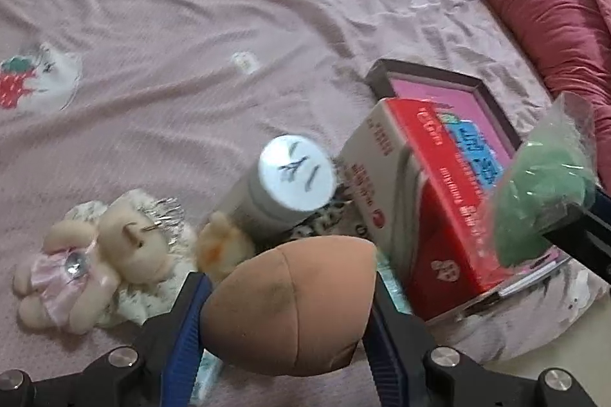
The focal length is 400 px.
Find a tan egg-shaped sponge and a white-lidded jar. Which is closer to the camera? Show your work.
Tan egg-shaped sponge: at (292, 309), depth: about 9.1 cm
White-lidded jar: at (292, 178), depth: about 22.5 cm
Comparison: 9.1 < 22.5
Closer to the camera: tan egg-shaped sponge
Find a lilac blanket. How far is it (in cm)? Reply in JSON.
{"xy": [60, 53], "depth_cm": 32.1}
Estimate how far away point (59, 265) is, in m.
0.204
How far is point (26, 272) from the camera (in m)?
0.205
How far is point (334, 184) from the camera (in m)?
0.236
